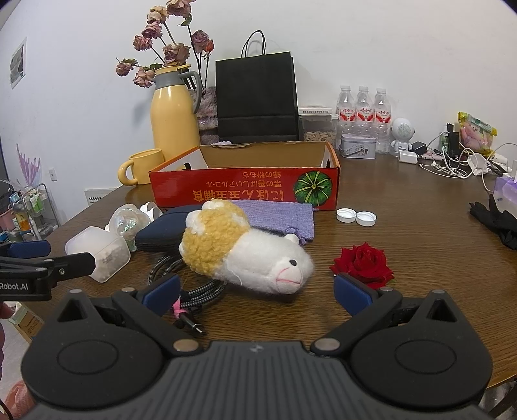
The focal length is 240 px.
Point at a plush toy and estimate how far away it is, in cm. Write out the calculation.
Pixel: (219, 245)
Edges: (185, 229), (313, 266)
Apparent span = √((313 - 185)² + (266 - 229)²) = 133 px
Real span ≈ 11.6 cm
Distance from the camera = focal length × real span / apparent span = 240 × 11.6 / 133 = 20.9 cm
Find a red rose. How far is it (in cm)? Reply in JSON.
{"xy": [365, 263], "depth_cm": 20.6}
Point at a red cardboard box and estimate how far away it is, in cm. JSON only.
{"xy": [286, 171], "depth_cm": 35.2}
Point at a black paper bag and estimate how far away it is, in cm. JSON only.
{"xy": [257, 105], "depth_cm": 69.3}
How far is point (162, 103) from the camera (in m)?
0.58
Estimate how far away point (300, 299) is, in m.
0.22
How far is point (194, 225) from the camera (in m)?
0.20
